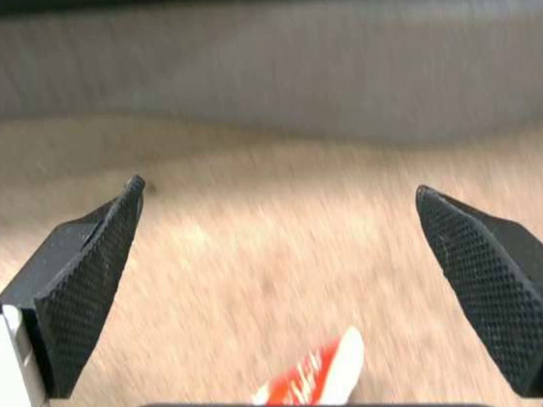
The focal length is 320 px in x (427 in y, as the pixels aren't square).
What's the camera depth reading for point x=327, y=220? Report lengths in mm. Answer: 429
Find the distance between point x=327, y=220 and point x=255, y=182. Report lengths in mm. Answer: 111
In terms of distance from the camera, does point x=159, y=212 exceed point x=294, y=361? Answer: Yes
